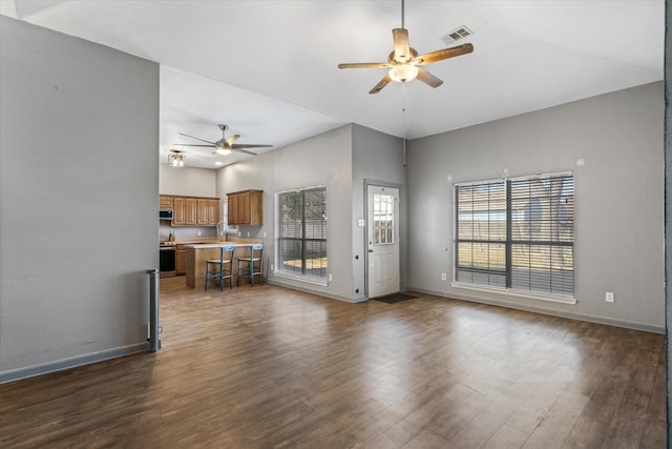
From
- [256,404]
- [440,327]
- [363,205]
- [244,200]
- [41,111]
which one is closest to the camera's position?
[256,404]

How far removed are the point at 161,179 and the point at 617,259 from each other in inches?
392

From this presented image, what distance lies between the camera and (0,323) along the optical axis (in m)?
2.78

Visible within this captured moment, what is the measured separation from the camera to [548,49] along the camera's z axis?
341 centimetres

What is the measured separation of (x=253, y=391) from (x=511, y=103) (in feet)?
16.6

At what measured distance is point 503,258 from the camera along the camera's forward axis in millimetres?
5410

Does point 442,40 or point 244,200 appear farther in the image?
point 244,200

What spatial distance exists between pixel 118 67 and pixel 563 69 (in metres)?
5.00

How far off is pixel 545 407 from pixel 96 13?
4.88 meters

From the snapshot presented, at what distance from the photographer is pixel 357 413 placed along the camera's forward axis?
7.55 feet

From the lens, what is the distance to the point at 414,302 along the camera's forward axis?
568 cm

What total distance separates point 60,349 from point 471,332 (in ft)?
14.5

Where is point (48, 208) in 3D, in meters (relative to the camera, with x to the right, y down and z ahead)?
(-2.68, -0.15, 3.01)

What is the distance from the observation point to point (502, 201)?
17.8 feet

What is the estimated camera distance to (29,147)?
2.92m

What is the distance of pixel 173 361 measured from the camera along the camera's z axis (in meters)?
3.20

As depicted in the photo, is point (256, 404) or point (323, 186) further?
point (323, 186)

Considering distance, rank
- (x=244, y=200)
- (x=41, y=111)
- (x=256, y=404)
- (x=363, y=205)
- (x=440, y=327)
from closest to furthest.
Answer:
1. (x=256, y=404)
2. (x=41, y=111)
3. (x=440, y=327)
4. (x=363, y=205)
5. (x=244, y=200)

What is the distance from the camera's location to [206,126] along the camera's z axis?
5891 mm

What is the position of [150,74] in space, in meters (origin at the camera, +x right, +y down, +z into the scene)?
(-2.07, -1.68, 3.60)

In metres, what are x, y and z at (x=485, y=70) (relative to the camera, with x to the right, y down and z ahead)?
(1.79, -1.83, 3.86)

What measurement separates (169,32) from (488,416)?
168 inches

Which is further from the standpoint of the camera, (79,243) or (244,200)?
(244,200)
